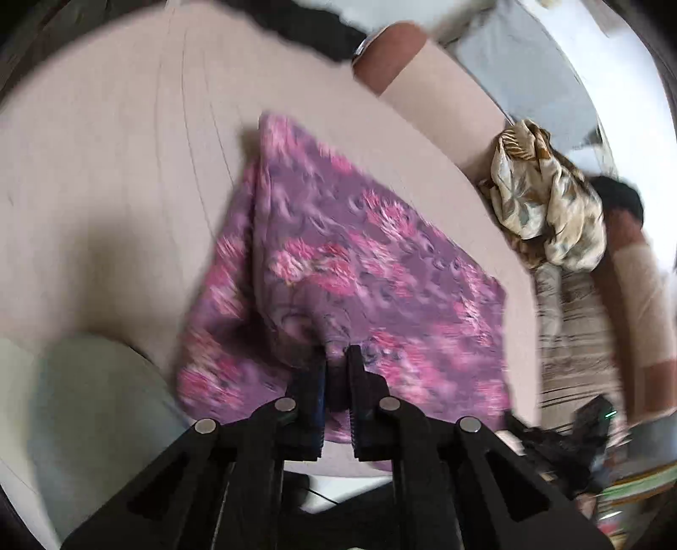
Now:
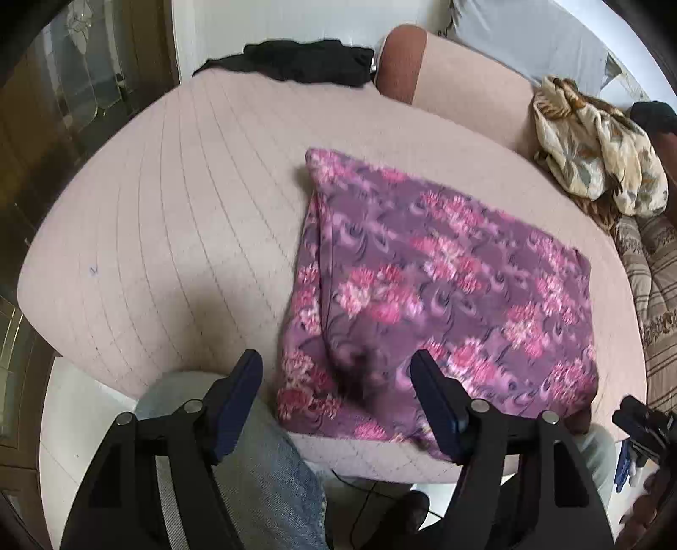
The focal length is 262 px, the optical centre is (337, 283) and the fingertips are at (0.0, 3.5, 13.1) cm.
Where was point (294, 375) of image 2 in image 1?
[199, 358]
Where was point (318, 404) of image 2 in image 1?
[222, 393]
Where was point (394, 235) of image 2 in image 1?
[333, 222]
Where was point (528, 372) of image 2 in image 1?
[439, 384]
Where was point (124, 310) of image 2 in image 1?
[29, 252]
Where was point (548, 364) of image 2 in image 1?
[459, 379]
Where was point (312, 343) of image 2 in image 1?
[223, 327]
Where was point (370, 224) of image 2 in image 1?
[309, 207]
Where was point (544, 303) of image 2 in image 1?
[460, 325]
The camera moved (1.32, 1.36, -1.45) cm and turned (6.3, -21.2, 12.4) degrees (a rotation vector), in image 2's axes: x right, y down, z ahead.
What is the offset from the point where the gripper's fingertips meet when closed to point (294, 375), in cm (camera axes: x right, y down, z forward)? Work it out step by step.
Same point in image 1: (199, 358)
Lens distortion: too large to triangulate
Depth by eye ≈ 17.3 cm
Right of the camera ≈ -3.0 cm
Down from the camera ≈ 6.3 cm
From the fingertips = (right, down, depth) - fingertips = (-3.0, 6.3, 17.3) - (0.0, 3.5, 13.1) = (-3.0, 2.8, 4.2) cm
Between the fingers? no
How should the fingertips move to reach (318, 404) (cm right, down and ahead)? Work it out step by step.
Same point in image 1: (222, 393)
Lens distortion: too large to triangulate
Depth by eye ≈ 16.6 cm
Right of the camera ≈ -1.3 cm
Down from the camera ≈ 8.3 cm
From the fingertips = (right, down, depth) - fingertips = (-1.3, 8.3, 16.6) - (0.0, 3.5, 13.1) = (-1.3, 4.8, 3.5) cm
Between the fingers? no
